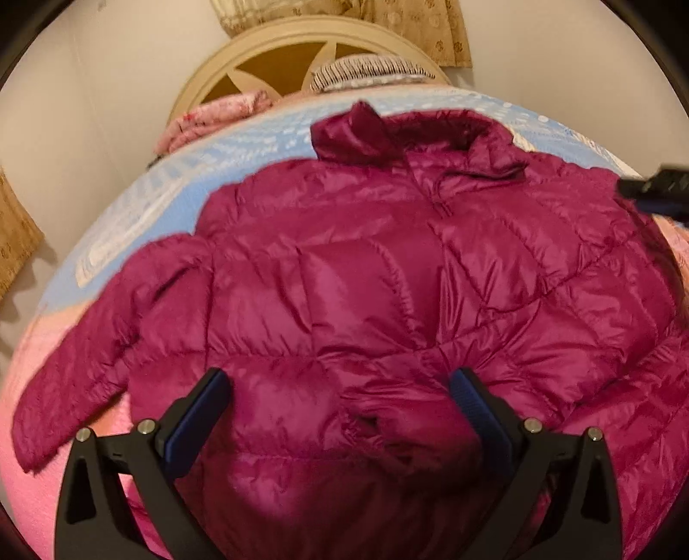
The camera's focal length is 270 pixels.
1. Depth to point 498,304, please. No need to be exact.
11 cm
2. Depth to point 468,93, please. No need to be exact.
65 cm
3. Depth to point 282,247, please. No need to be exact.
15 cm
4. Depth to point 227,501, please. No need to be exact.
7 cm
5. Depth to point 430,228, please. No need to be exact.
15 cm
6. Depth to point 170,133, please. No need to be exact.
88 cm
